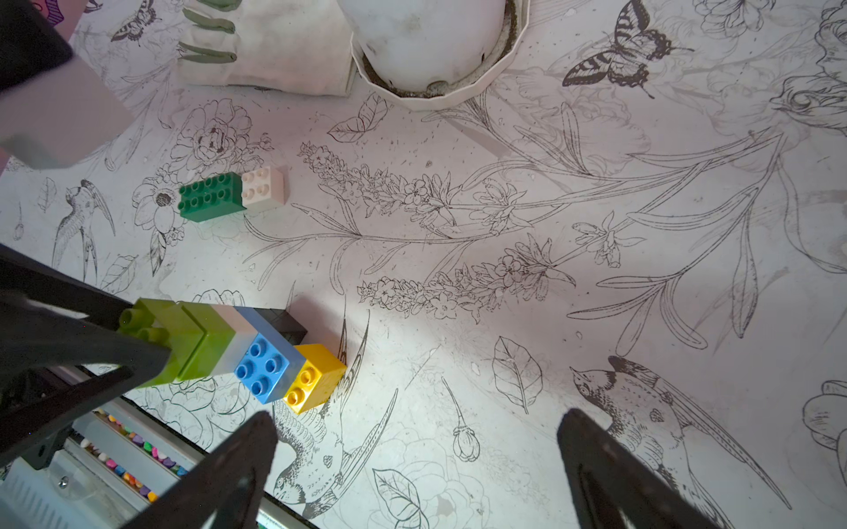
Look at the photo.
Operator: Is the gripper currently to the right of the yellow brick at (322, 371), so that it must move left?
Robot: Yes
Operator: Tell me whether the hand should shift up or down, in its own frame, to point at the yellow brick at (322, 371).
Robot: down
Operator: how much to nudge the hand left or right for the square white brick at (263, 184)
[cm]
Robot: left: 14.5
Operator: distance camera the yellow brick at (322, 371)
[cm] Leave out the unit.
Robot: 21.3
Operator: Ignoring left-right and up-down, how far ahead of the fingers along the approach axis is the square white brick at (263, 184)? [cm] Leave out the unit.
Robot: 21.4
